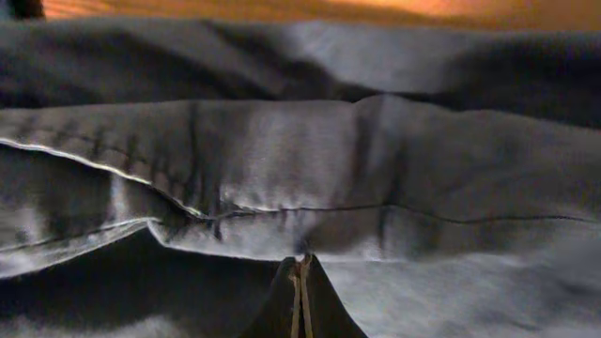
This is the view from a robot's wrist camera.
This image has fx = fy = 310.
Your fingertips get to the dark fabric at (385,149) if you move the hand 3.1cm right, 3.2cm up and 3.1cm forward.
